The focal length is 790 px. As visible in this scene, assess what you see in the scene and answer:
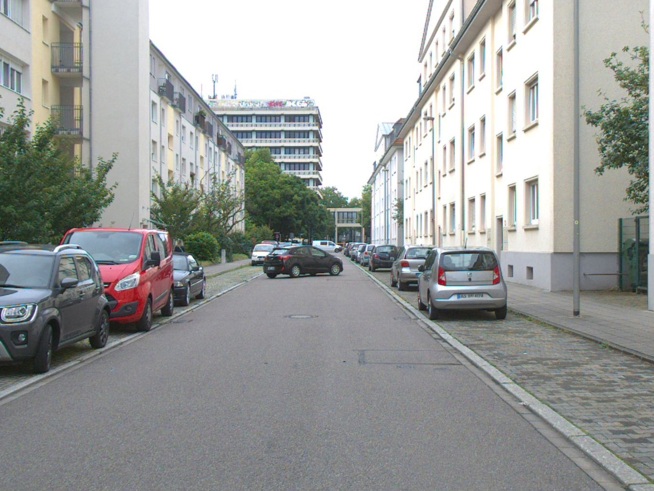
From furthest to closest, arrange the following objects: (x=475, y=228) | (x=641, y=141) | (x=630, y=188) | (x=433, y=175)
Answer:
(x=433, y=175) → (x=475, y=228) → (x=630, y=188) → (x=641, y=141)

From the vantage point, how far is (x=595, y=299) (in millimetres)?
18824

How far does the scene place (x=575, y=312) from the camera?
51.2 ft

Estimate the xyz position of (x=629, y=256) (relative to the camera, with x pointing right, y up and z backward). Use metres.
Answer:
(8.37, -0.30, -21.51)

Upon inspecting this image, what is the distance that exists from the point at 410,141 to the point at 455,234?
934 inches

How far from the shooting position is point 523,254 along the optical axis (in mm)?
25549

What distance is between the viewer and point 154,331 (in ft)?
49.9

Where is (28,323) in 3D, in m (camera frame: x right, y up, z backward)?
(-3.75, -0.93, -10.00)

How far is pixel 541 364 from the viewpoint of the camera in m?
10.1

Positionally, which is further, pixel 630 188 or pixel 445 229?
pixel 445 229

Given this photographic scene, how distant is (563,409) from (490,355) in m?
3.64

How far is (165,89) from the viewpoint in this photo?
6312cm

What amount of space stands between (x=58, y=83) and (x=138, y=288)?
26.0 metres

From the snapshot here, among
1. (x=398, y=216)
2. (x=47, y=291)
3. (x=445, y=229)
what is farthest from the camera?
(x=398, y=216)

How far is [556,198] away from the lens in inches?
881

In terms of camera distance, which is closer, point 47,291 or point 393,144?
point 47,291

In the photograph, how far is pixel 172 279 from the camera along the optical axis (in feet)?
60.2

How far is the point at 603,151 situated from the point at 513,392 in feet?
39.7

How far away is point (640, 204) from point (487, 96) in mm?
10984

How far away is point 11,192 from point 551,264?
1519 centimetres

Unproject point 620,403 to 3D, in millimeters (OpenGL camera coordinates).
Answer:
(2840, -1453, -7515)

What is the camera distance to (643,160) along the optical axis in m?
17.9

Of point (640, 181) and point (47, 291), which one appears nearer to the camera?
point (47, 291)
